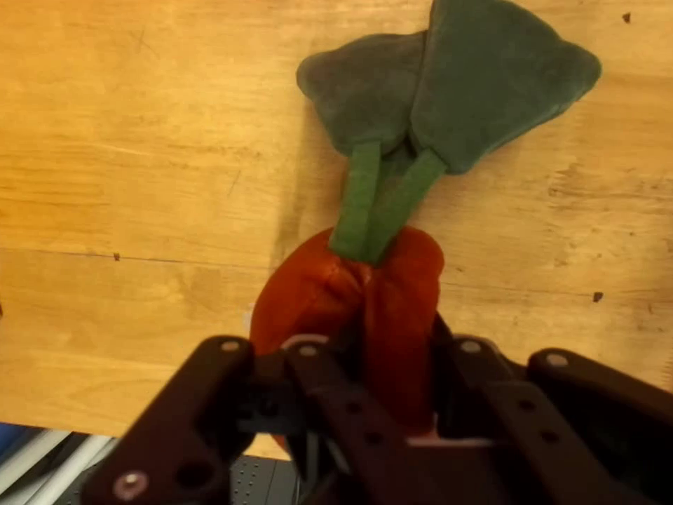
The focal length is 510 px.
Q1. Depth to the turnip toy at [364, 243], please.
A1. 16.0 centimeters.

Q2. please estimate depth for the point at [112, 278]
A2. 33.0 centimeters.

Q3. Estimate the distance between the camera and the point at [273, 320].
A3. 15.5 centimeters.

